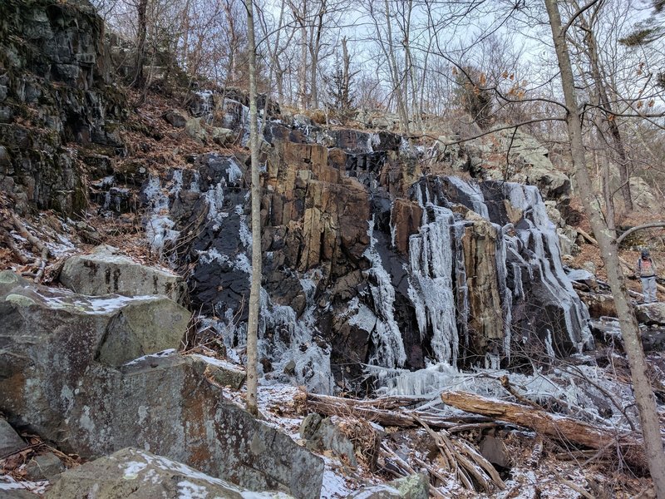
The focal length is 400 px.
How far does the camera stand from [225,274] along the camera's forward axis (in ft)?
29.0

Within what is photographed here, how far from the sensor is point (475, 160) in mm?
17719

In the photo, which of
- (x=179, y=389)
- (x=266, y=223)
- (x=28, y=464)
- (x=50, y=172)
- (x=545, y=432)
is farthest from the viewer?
(x=266, y=223)

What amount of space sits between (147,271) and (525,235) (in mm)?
11801

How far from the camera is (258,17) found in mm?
5855

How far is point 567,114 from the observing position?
3.99 m

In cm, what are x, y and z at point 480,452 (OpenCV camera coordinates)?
(210, 289, 568)

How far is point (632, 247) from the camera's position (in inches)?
620

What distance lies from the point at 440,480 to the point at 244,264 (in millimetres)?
5871

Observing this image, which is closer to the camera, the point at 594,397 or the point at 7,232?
the point at 7,232

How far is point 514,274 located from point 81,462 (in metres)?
11.4

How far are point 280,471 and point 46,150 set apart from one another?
7968 millimetres

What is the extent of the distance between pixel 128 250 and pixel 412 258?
23.0 ft

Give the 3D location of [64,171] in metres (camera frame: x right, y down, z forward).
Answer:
(-5.52, -1.60, 8.19)

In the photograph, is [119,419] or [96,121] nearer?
[119,419]

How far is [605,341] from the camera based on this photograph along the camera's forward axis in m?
10.8

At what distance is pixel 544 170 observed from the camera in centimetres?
1792

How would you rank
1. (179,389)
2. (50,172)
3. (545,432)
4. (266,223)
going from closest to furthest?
(179,389) → (545,432) → (50,172) → (266,223)

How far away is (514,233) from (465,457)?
31.0ft

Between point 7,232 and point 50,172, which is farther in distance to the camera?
point 50,172

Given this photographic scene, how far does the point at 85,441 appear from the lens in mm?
2682

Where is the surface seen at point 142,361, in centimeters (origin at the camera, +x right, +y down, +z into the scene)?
(-144, 85, 302)

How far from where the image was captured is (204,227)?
31.2 ft
